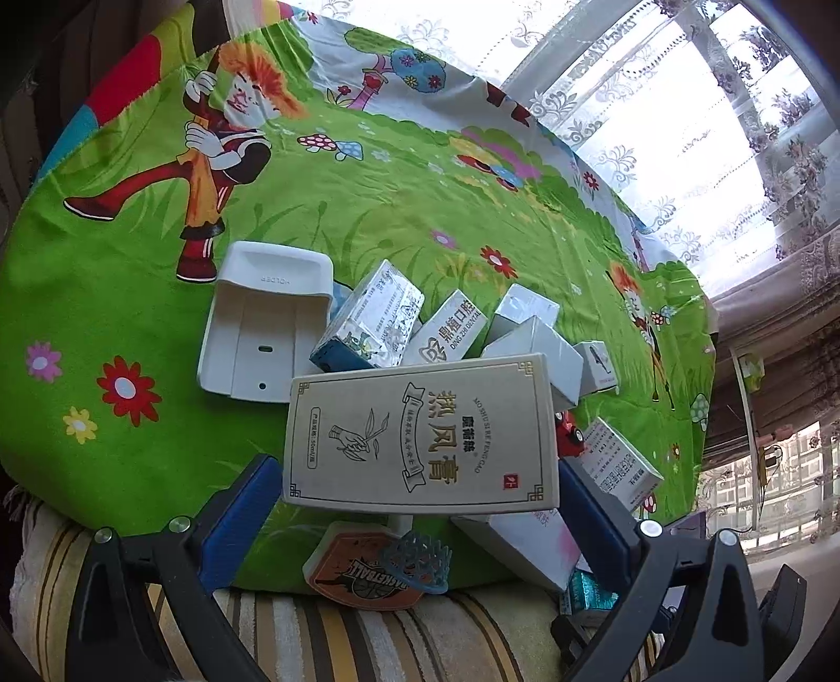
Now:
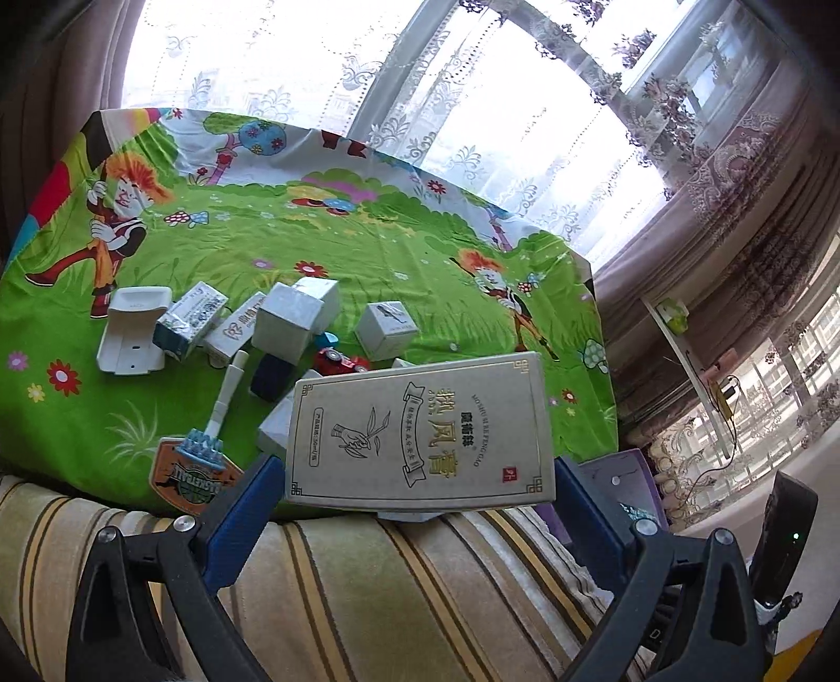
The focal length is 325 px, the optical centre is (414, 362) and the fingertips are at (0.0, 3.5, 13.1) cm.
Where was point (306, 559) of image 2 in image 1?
[506, 653]
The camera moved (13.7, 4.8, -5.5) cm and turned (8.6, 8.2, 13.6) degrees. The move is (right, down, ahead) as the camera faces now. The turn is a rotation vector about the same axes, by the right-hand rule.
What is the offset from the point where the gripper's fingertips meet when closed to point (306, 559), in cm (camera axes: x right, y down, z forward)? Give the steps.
In image 1: (506, 653)
Lens distortion: too large to triangulate
Estimated depth ≈ 15.1 cm
Right of the camera ≈ -6.0 cm
Down from the camera ≈ 11.1 cm
Offset = (right, down, depth) - fingertips = (-6.0, 11.1, 15.1) - (0.0, 3.5, 13.1) = (-6.0, 7.6, 2.0) cm
Between the fingers? no
